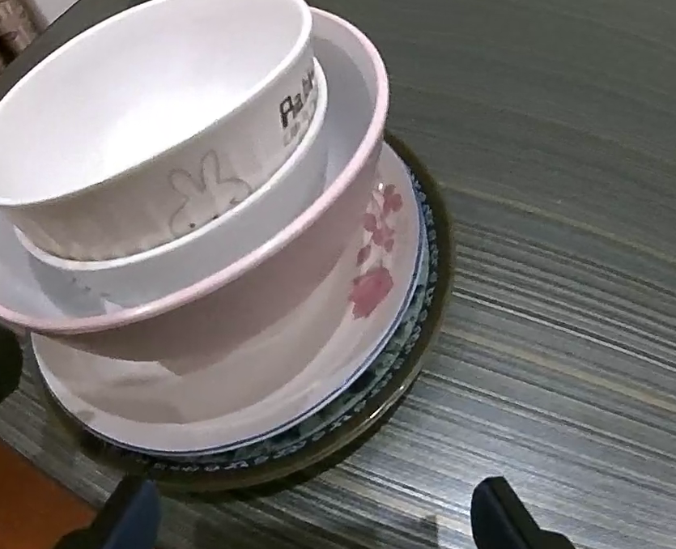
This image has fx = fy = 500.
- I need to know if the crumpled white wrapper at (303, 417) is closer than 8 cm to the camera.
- I can't spot any crumpled white wrapper.
- What's the as-the-crow-flies distance from the point at (587, 483) to the dark-rimmed plate at (431, 304)? Reply in plain English.
- The dark-rimmed plate at (431, 304) lies at a distance from the point at (587, 483) of about 10.2 cm.
- Give the pixel coordinates of a floral plate.
- (379, 271)
- Tell me the distance between the camera and the white bowl at (136, 134). Reply in plain English.
- The white bowl at (136, 134) sits 17.2 cm from the camera.
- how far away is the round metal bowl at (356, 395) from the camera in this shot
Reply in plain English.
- This image doesn't seem to have a round metal bowl in it.
- does the point at (170, 224) sit closer to the lens than the point at (473, 312) does
- yes
- Depth estimate for the point at (103, 538), please. Reply in plain English.
- Along the camera's viewing axis, the point at (103, 538) is 7.7 cm out.
